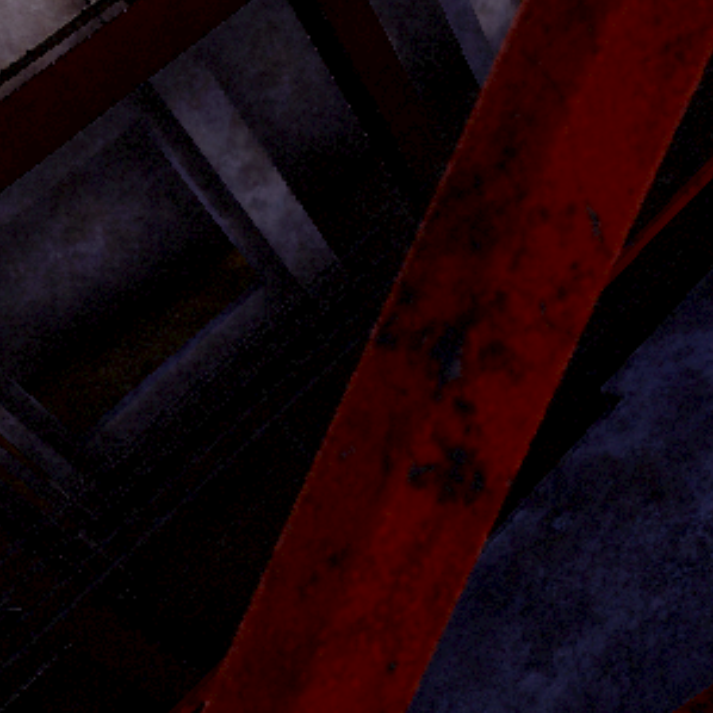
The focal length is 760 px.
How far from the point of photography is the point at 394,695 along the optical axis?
0.44 meters

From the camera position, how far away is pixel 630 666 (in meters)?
1.81

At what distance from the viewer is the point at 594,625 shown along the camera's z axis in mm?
1961

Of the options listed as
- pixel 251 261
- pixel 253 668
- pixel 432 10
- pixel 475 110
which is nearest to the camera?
pixel 253 668

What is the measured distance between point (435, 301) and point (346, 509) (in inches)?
5.1

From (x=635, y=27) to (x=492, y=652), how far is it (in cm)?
197

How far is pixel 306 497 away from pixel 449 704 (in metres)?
1.82

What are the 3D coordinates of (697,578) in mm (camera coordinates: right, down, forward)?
(913, 594, 1897)

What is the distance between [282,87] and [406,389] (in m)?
13.9

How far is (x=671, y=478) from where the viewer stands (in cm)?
220

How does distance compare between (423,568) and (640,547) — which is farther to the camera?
(640,547)

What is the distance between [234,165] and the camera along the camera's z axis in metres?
9.18

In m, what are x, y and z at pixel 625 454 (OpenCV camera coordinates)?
(0.88, 0.32, 2.37)

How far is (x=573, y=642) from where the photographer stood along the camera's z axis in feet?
6.42

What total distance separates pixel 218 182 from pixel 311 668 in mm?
9237

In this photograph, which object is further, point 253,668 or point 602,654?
point 602,654

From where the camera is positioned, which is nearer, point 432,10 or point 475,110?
point 475,110

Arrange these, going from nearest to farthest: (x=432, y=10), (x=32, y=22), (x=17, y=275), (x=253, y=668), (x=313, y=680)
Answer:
(x=313, y=680)
(x=253, y=668)
(x=32, y=22)
(x=17, y=275)
(x=432, y=10)

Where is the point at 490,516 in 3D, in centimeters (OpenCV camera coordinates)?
(8, 10, 45)

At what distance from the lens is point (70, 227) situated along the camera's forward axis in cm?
1244

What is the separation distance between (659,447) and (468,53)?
966cm

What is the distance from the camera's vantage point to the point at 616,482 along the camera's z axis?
2.30 metres

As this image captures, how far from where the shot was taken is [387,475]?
0.42 meters
